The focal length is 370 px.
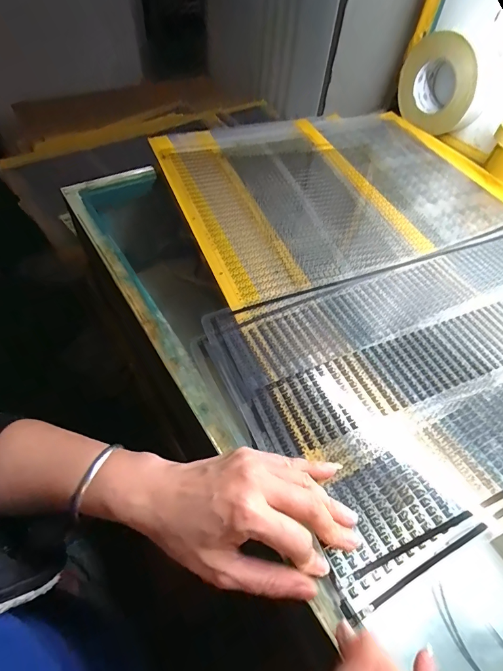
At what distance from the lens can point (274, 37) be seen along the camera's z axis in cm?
103.3

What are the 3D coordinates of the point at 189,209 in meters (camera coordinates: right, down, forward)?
(-0.078, -0.159, 0.468)

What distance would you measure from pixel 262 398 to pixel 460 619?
13.65 inches

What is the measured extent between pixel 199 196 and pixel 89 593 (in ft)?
1.556

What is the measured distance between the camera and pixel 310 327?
1.197 feet

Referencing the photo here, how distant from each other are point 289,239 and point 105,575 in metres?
0.427

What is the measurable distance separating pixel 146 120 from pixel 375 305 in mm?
990

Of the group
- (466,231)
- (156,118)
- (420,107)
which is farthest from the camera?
(156,118)

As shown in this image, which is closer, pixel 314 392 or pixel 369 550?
pixel 369 550

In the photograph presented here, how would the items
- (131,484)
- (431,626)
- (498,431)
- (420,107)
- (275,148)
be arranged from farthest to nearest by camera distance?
(420,107)
(275,148)
(431,626)
(498,431)
(131,484)

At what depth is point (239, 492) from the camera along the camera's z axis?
0.231m

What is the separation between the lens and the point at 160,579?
1.347 feet

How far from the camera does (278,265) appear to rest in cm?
41.8

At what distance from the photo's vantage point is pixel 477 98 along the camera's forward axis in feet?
2.025

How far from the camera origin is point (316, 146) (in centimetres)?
58.5

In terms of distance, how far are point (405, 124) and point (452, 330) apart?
0.481 m

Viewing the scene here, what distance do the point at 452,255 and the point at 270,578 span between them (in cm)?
40.9

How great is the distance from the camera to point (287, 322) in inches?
14.43

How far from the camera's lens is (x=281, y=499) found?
23.6 centimetres

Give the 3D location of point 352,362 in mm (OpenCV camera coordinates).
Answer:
(93, 25, 342)

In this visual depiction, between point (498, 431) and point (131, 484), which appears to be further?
point (498, 431)

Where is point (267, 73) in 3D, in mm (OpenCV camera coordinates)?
(49, -797, 1124)

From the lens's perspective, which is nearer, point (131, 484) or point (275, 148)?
point (131, 484)
